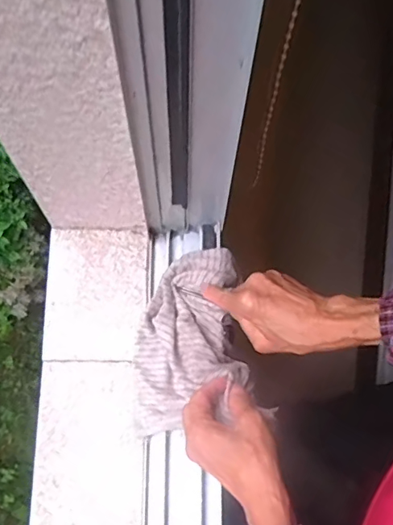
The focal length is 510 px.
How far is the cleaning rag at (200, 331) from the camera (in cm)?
52.2
